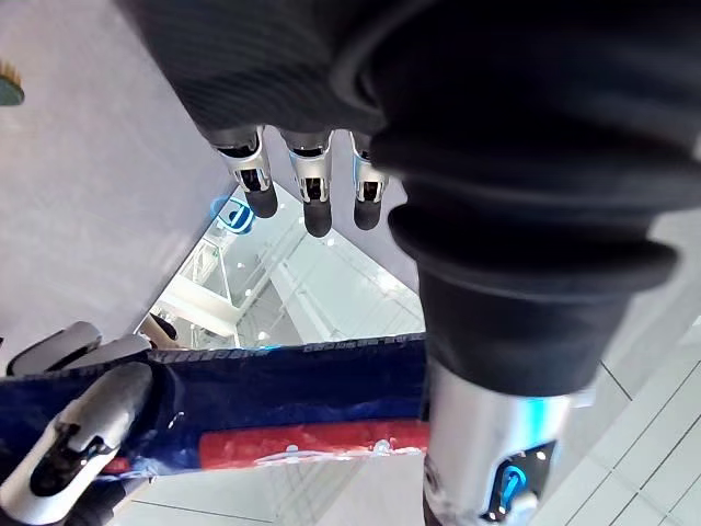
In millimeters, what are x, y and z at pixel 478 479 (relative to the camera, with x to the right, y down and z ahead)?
(30, 52, 86)

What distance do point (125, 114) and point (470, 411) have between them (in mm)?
472

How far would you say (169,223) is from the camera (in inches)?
17.03

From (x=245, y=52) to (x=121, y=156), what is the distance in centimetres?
42.0

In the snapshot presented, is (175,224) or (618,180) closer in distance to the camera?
(618,180)

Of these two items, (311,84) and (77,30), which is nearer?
(311,84)

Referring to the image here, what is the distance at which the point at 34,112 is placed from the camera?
0.340 m

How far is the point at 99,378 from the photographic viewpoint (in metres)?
0.113

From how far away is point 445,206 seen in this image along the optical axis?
6.0 centimetres

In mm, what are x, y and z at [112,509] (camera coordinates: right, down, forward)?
(-105, 97, 136)

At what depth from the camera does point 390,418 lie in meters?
0.112

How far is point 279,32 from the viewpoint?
0.062 meters

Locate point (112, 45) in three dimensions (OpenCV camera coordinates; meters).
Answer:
(-0.268, -0.248, 0.348)

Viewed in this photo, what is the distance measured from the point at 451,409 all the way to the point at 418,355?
41 mm

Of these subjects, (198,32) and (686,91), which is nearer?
(686,91)

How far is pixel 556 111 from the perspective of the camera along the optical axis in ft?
0.163

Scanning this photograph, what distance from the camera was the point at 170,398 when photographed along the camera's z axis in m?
0.120

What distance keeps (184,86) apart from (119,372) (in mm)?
97

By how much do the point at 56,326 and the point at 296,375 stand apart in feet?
1.555

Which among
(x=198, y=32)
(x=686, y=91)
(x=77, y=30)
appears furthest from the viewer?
(x=77, y=30)

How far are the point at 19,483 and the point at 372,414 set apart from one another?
100 millimetres

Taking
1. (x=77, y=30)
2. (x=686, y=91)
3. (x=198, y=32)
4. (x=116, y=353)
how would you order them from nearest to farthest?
1. (x=686, y=91)
2. (x=198, y=32)
3. (x=116, y=353)
4. (x=77, y=30)

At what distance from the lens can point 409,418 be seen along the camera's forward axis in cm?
11.1
